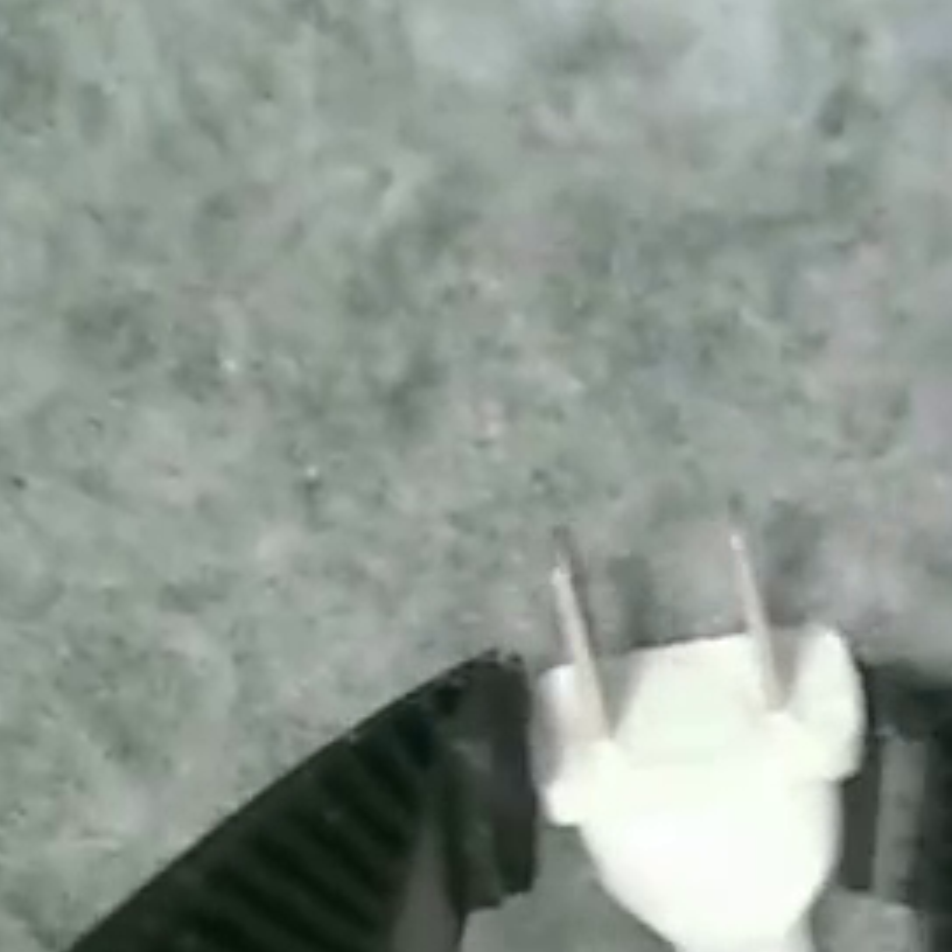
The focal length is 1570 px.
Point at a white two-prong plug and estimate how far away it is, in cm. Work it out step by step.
Location: (698, 757)
Edge pixels: (539, 791), (838, 825)
Apparent size = √((838 - 539)² + (825 - 791)²) = 301 px
Real size ≈ 2.3 cm
Distance from the camera = focal length · real size / apparent size = 1570 · 2.3 / 301 = 12.0 cm
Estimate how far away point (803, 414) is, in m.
0.116
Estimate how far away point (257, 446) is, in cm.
12.8
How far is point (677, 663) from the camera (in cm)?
12.3
